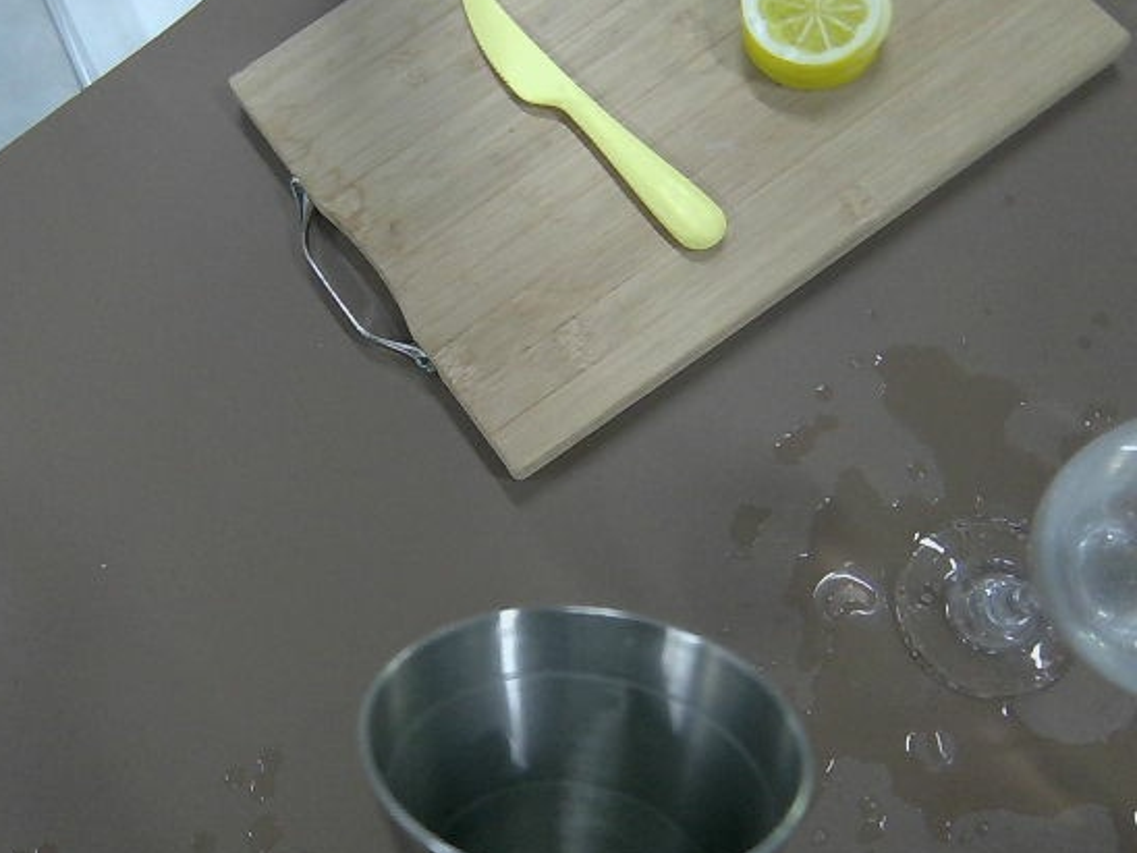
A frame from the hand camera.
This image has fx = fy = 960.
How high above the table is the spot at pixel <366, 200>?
0.016m
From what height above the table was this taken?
0.403m
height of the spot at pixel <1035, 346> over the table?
0.000m
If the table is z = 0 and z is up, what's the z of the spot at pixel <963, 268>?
0.000m
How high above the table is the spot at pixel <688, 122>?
0.016m
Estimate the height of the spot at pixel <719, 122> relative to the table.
0.016m
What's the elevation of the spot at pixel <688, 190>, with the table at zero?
0.025m
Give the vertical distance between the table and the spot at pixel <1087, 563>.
0.149m
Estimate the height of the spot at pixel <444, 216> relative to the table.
0.016m
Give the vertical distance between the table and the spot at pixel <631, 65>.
0.016m
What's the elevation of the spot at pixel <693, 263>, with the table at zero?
0.016m
